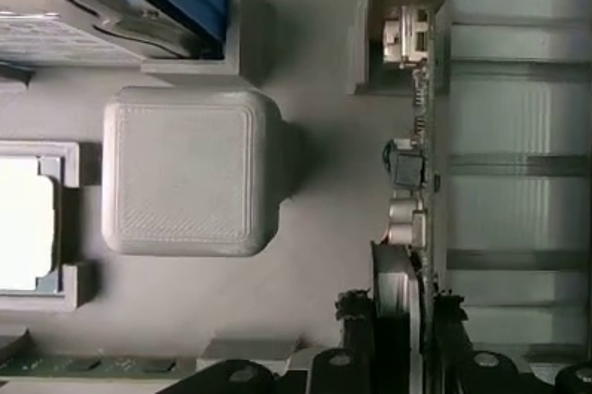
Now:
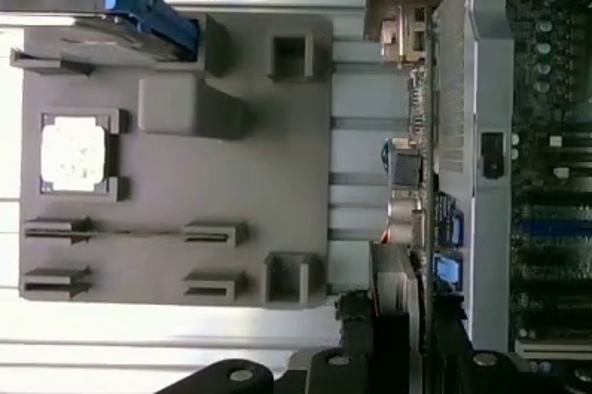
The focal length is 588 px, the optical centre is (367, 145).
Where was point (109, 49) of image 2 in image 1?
[51, 32]
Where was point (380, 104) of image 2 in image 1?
[532, 134]
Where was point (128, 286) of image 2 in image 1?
out of view
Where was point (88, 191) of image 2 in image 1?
[25, 289]
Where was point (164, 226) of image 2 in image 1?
[161, 346]
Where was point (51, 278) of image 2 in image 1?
out of view
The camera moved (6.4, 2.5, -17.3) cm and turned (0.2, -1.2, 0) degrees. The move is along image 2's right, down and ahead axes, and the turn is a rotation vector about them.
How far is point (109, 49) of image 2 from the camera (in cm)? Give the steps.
In image 1: (51, 32)
Lens distortion: small
With the camera's turn undone = (51, 32) rotated by (-0.2, 1.2, 0) degrees = (67, 35)
Parallax in x = 67 − 109 = -42 px
Pixels from centre = 67 − 367 = -300 px
Depth = (focal length × move right − pixels from centre × move ahead) ÷ parallax = (588 × 6.4 − (-300) × (-17.3)) ÷ (-42) = (3763.2 − 5190) ÷ (-42) = -1426.8 ÷ (-42) = 34.0 cm
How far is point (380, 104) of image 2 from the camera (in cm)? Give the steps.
In image 1: (532, 134)
Lens distortion: small
With the camera's turn undone = (532, 134) rotated by (-0.2, 1.2, 0) degrees = (545, 136)
Parallax in x = 545 − 380 = 165 px
Pixels from centre = 545 − 367 = 178 px
Depth = (focal length × move right − pixels from centre × move ahead) ÷ parallax = (588 × 6.4 − 178 × (-17.3)) ÷ 165 = (3763.2 − (-3079.4)) ÷ 165 = 6842.6 ÷ 165 = 41.5 cm
